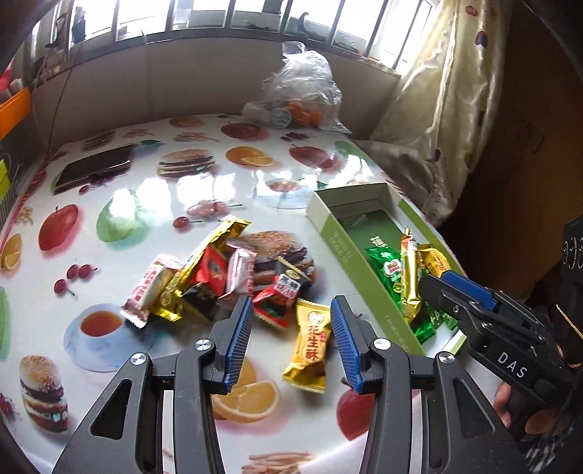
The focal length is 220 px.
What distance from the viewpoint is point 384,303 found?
0.652 feet

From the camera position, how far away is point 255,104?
0.42 metres

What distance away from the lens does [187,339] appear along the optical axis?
164mm

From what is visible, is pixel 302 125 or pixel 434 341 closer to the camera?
pixel 434 341

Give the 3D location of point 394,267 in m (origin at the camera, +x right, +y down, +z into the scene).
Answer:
(0.123, 0.026, 0.242)

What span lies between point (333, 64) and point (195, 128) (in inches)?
16.91

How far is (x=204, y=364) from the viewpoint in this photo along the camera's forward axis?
70 millimetres

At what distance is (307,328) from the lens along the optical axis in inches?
7.03

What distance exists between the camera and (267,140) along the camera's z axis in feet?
1.31

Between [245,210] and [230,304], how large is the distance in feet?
0.42

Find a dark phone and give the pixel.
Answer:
(95, 168)

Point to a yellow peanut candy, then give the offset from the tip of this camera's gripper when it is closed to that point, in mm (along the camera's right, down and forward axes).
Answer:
(310, 346), offset (16, 47, 36)

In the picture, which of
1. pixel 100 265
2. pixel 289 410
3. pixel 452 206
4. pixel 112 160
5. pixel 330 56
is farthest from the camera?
pixel 452 206

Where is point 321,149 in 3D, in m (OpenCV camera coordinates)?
(0.063, -0.193, 0.422)

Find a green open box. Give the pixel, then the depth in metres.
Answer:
(328, 233), 0.254 metres

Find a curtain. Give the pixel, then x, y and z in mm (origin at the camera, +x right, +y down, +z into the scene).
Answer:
(448, 109), at (476, -404, 453)

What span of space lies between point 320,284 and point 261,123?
389mm

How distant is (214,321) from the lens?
18.0cm

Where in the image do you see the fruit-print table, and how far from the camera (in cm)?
(153, 197), 25.1 cm

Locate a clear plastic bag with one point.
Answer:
(302, 91)

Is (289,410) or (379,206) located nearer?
(289,410)

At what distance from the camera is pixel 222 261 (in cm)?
20.2

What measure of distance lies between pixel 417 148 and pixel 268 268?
26.82 inches
